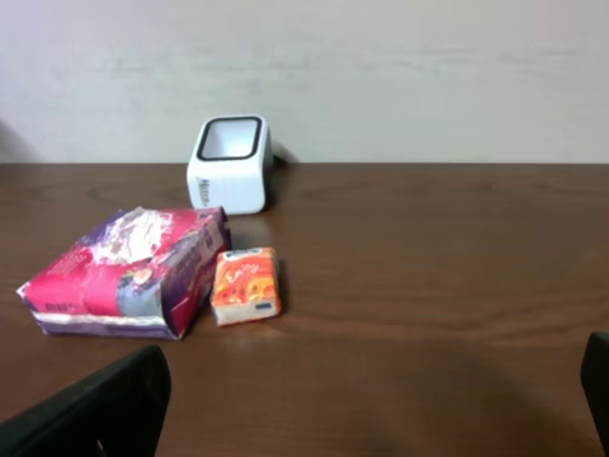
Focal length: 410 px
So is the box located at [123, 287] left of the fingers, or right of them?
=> left
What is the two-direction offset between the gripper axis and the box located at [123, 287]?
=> left: 7.0 in; down: 3.7 in
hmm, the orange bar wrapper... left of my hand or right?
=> left
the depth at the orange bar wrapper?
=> 12.7 in
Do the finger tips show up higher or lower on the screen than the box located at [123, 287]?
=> lower
